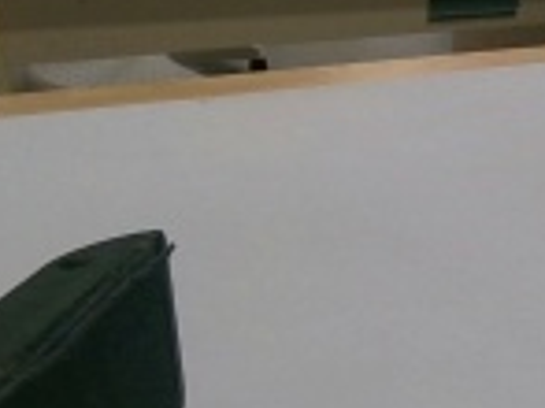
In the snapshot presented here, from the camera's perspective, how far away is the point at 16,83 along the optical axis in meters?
1.507

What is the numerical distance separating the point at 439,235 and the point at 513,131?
0.124 meters

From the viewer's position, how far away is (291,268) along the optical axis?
0.305 metres

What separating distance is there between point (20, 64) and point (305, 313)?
131.7 cm

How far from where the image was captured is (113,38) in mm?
1511

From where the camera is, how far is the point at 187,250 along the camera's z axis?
0.321 meters

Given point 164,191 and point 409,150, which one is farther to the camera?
point 409,150

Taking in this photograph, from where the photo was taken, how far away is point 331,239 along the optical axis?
0.322 meters

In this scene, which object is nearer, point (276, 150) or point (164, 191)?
point (164, 191)

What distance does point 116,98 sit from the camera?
0.523 m

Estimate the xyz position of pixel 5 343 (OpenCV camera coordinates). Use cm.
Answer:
(-2.2, 1.2, 7.4)

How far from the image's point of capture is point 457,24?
165.3cm

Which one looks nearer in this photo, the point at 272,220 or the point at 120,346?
the point at 120,346

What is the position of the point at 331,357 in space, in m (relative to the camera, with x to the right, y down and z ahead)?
(0.019, 0.048, 0.255)

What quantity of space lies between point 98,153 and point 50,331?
33.4 cm

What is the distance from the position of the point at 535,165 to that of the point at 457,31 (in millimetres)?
1364

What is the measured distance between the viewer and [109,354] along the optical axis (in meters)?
0.082

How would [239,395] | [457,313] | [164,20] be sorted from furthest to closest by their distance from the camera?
[164,20]
[457,313]
[239,395]

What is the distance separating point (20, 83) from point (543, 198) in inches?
50.99

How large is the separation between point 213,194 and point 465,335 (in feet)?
0.467

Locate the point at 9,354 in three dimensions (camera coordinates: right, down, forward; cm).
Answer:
(-2.1, 1.2, 7.2)

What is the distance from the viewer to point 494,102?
1.508 ft

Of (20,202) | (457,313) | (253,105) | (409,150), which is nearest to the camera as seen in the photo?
(457,313)
